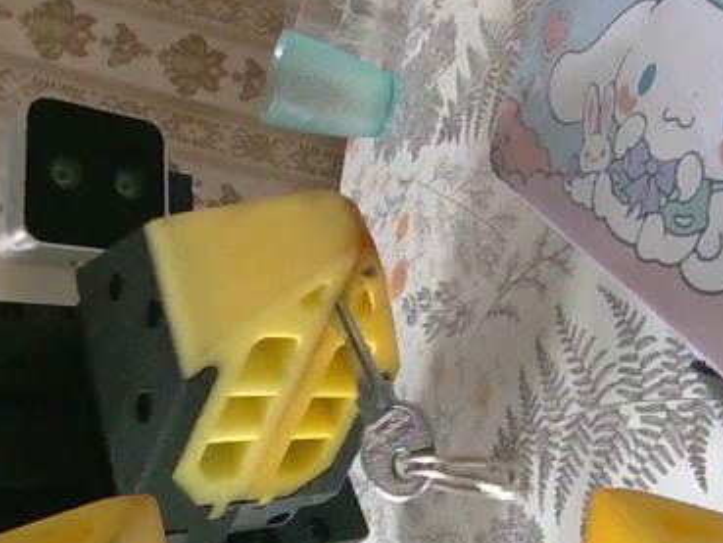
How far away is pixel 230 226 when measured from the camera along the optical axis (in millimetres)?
142

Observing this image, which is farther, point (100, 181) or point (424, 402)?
point (424, 402)

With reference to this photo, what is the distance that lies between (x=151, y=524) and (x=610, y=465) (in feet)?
0.76

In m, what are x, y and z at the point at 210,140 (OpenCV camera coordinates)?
(-0.155, -0.135, 0.783)

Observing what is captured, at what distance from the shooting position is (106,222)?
0.681 feet

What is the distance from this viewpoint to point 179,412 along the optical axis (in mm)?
135

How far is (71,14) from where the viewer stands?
75.5cm

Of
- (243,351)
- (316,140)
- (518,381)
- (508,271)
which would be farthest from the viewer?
(316,140)

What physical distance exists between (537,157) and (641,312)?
0.09 m

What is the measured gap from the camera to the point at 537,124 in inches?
9.20

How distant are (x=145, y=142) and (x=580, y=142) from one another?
12.3cm

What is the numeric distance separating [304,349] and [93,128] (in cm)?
10.6

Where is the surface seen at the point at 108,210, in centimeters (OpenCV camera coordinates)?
(-6.9, -1.7, 20.9)

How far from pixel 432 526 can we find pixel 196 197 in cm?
45.9

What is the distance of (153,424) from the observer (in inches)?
5.45

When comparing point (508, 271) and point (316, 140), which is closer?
point (508, 271)

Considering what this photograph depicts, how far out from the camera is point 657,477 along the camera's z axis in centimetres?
26.2

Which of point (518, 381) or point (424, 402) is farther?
point (424, 402)

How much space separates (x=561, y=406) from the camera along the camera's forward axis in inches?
12.73

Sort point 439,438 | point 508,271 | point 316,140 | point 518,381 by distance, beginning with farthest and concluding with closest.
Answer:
point 316,140, point 439,438, point 508,271, point 518,381

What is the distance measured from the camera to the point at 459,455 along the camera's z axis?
15.75 inches

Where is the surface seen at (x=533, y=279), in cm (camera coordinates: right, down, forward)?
(8.2, 0.4, 36.3)

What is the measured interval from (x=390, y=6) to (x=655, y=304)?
1.720 ft
